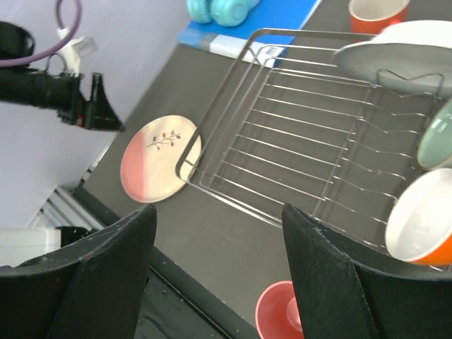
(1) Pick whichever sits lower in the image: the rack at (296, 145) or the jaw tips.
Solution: The jaw tips.
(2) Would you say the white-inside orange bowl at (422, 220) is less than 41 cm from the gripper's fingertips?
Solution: Yes.
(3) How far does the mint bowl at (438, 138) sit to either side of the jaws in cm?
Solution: 28.6 cm to the right.
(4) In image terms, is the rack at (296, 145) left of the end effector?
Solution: No.
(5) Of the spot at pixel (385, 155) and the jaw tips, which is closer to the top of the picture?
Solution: The spot at pixel (385, 155).
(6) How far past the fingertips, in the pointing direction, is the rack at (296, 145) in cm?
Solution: 27.7 cm.
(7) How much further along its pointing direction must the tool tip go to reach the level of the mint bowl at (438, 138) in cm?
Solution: 18.7 cm.
